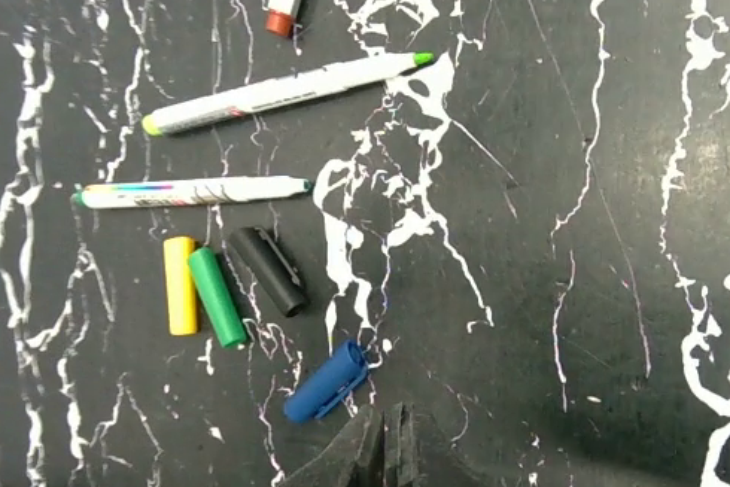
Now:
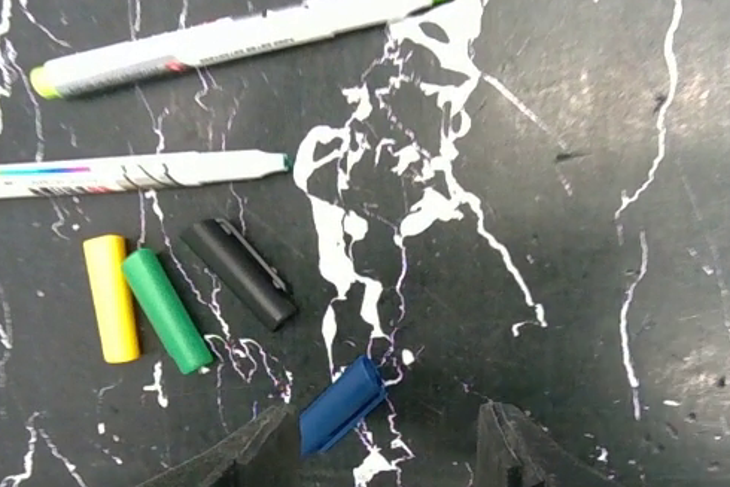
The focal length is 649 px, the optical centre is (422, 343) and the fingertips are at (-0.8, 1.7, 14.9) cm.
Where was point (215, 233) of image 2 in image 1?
[252, 237]
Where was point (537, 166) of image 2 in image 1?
[490, 193]
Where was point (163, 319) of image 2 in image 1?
[212, 303]
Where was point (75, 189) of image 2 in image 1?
[163, 202]
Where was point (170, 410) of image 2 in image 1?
[214, 377]
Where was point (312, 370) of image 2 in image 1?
[317, 351]
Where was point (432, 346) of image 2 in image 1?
[406, 337]
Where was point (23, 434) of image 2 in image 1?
[114, 389]
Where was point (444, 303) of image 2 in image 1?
[416, 302]
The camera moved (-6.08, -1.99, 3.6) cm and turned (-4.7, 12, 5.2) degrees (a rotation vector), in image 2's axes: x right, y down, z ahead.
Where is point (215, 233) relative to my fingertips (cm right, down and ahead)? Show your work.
Same point in image 1: (252, 237)
Lens distortion: small
With the camera's turn undone = (252, 237) rotated by (4.7, -12, -5.2) degrees = (79, 194)
Parallax in x = 79 - 215 = -136 px
Pixels from centre = 79 - 422 = -343 px
Depth = (focal length * move right - pixels from centre * move ahead) / parallax = (649 * (-6.08) - (-343) * 3.6) / (-136) = (-3945.92 - (-1234.8)) / (-136) = -2711.12 / (-136) = 19.9 cm
Right of the camera = (x - centre x) * depth / focal length = (215 - 422) * 19.9 / 649 = -6.3 cm
Down from the camera = (y - centre y) * depth / focal length = (233 - 343) * 19.9 / 649 = -3.4 cm
Offset = (right, down, depth) - fingertips = (-6.3, -3.4, 19.9) - (-0.8, 1.7, 14.9) = (-5.5, -5.1, 5.0) cm
Between the fingers? no
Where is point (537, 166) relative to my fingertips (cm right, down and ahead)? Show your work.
Same point in image 1: (490, 193)
Lens distortion: small
With the camera's turn undone = (490, 193) rotated by (4.7, -12, -5.2) degrees = (337, 136)
Parallax in x = 337 - 537 = -200 px
Pixels from centre = 337 - 422 = -85 px
Depth = (focal length * move right - pixels from centre * move ahead) / parallax = (649 * (-6.08) - (-85) * 3.6) / (-200) = (-3945.92 - (-306)) / (-200) = -3639.92 / (-200) = 18.2 cm
Right of the camera = (x - centre x) * depth / focal length = (537 - 422) * 18.2 / 649 = 3.2 cm
Down from the camera = (y - centre y) * depth / focal length = (166 - 343) * 18.2 / 649 = -5.0 cm
Offset = (right, down, depth) - fingertips = (3.2, -5.0, 18.2) - (-0.8, 1.7, 14.9) = (4.0, -6.7, 3.3) cm
Between the fingers? no
